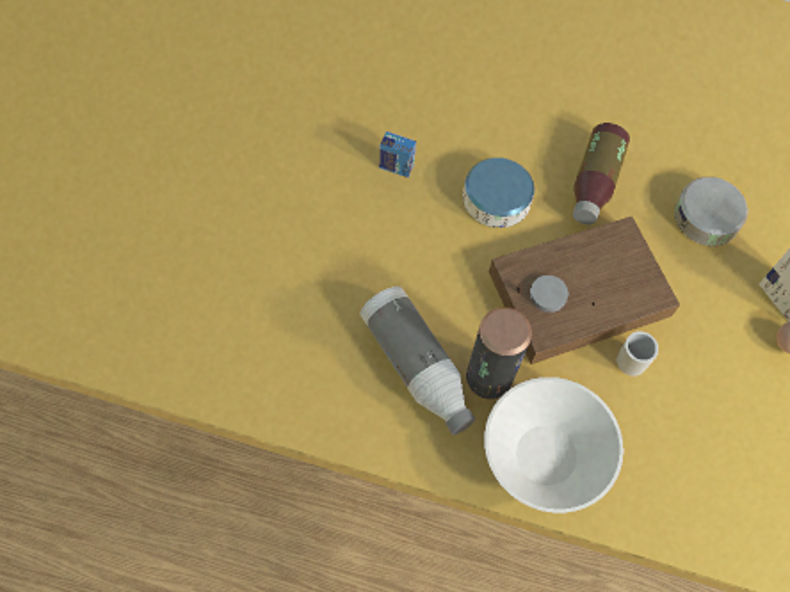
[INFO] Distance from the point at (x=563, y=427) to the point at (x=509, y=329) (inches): 6.1 inches
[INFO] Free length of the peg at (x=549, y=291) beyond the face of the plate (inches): 0.4 inches
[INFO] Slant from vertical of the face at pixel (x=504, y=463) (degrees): 40 deg
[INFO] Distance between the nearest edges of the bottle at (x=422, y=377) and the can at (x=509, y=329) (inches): 0.4 inches
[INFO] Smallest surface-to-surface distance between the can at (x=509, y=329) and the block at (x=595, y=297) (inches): 1.0 inches
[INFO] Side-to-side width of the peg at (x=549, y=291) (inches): 1.7 inches
